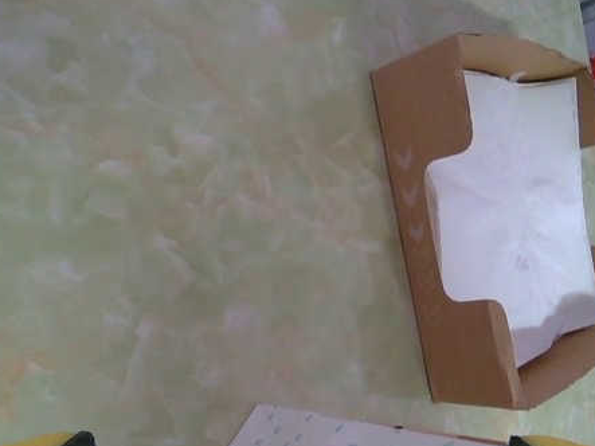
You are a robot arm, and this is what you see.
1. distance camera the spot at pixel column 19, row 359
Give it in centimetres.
17 cm.
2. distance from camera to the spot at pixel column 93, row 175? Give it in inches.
8 in.
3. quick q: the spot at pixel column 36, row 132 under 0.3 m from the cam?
Yes.
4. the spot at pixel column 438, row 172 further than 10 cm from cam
Yes.
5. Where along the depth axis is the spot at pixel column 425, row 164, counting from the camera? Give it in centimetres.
30 cm.
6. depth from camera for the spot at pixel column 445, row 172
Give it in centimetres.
32 cm.
